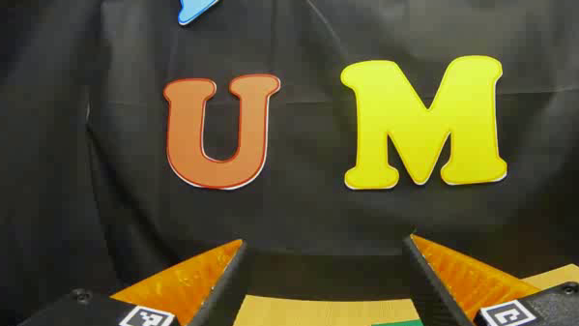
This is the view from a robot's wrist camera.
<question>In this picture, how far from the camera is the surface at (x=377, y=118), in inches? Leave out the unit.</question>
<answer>23.5</answer>
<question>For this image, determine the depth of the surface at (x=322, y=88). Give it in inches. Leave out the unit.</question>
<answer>24.7</answer>
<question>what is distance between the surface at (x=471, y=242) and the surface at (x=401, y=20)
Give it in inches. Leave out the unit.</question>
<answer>23.3</answer>
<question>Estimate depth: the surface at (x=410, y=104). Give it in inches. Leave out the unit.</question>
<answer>22.8</answer>
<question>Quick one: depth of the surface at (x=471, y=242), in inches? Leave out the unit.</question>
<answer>23.2</answer>
